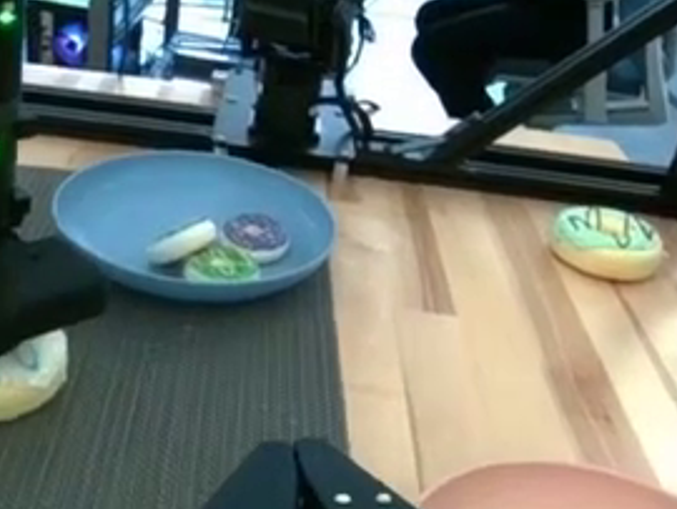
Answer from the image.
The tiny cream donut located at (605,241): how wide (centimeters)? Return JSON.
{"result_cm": 8.3}
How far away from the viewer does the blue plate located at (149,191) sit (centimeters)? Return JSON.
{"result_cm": 64.4}
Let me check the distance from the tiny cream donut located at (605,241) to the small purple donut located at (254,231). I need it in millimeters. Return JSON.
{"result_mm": 278}
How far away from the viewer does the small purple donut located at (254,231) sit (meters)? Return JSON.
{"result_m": 0.597}
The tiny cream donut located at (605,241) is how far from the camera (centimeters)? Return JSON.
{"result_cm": 63.3}
